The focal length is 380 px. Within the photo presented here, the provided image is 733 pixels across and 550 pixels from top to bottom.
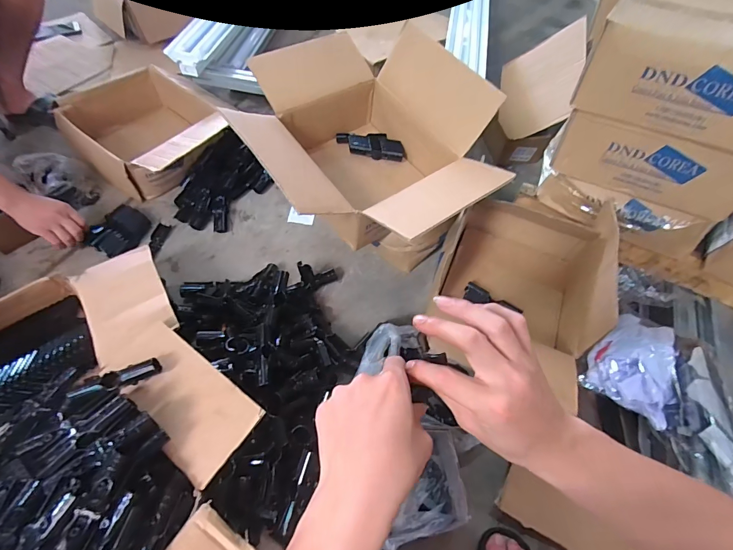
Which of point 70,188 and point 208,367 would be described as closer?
point 208,367

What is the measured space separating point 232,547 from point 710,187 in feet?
3.102

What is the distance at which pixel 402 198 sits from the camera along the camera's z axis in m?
0.740

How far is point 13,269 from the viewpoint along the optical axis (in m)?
0.883

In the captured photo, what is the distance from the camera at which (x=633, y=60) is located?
1.866ft

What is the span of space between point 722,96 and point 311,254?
78.4cm

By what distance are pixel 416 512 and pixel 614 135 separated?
2.395 feet

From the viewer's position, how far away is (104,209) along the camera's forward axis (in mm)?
1007

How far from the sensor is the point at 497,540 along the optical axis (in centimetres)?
64.0

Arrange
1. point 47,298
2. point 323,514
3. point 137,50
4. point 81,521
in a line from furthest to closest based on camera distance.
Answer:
point 137,50 → point 47,298 → point 81,521 → point 323,514

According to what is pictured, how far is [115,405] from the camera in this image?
56.4 cm

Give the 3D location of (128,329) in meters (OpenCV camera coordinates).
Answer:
(-0.418, 0.097, 0.674)

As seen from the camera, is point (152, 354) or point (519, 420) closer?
point (519, 420)

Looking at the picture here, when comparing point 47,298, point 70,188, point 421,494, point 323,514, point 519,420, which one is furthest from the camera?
point 70,188

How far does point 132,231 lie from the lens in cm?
93.0

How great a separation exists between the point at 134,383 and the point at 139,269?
24.5 centimetres

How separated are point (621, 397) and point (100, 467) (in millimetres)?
843

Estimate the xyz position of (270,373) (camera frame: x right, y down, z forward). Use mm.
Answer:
(-169, 174, 678)

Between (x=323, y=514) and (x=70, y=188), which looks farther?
(x=70, y=188)

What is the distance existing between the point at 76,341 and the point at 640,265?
4.009 ft

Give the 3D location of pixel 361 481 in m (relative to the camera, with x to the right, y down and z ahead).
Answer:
(-0.003, 0.140, 0.259)

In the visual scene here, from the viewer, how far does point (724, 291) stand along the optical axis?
0.813 meters

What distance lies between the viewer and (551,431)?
0.299 metres
